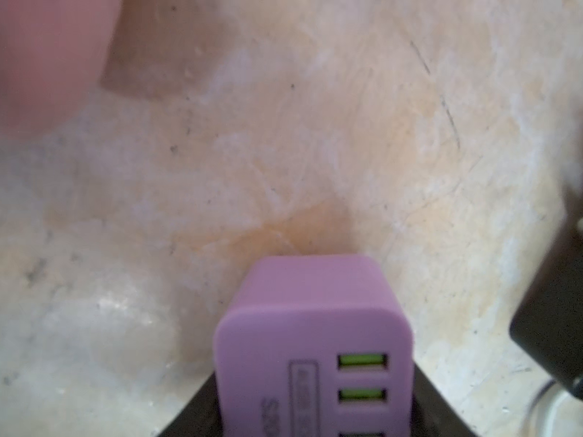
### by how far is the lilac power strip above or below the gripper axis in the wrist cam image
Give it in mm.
up by 37 millimetres

